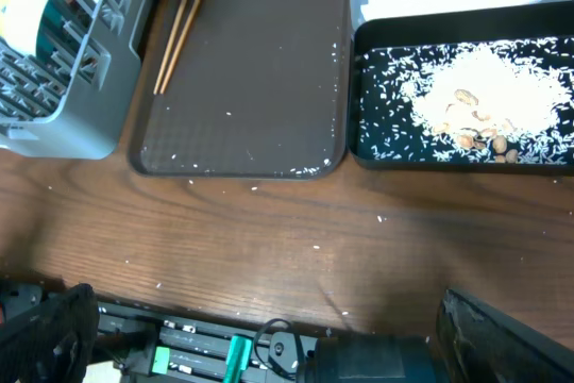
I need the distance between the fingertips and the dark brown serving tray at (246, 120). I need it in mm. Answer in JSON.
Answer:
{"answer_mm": 383}
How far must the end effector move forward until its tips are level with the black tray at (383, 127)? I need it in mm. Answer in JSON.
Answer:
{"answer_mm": 322}
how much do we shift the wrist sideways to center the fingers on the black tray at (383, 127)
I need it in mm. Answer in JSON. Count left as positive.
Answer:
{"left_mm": -137}
